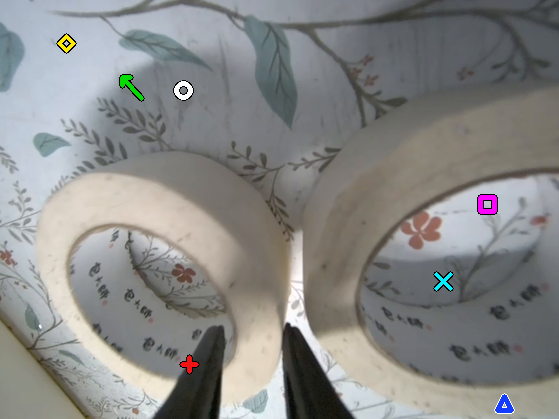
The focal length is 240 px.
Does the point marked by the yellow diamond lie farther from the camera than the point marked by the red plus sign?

yes

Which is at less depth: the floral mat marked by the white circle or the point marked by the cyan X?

the floral mat marked by the white circle

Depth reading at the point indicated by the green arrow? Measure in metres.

roughly 0.098m

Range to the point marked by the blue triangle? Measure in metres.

roughly 0.098m

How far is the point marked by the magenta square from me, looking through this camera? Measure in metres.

roughly 0.105m

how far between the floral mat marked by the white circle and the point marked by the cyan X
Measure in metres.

roughly 0.146m

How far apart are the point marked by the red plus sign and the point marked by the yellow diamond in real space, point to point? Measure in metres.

roughly 0.134m

